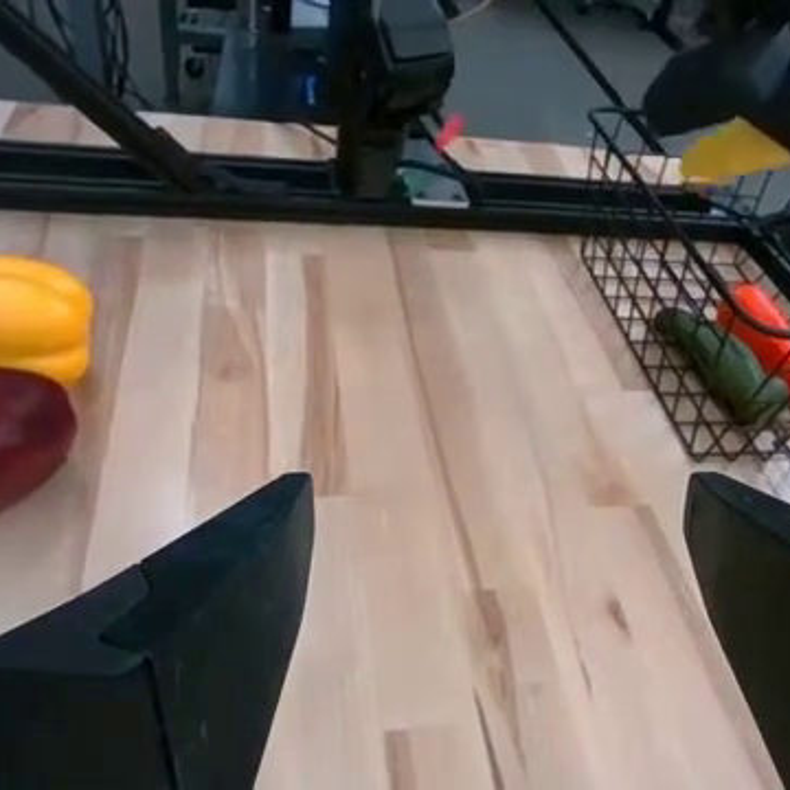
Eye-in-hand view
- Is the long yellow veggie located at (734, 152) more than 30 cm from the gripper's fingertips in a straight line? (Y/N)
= Y
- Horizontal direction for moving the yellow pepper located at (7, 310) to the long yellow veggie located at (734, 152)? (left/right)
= right
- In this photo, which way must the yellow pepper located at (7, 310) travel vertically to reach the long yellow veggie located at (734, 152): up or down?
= up
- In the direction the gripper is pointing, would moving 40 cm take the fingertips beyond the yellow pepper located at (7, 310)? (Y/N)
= Y
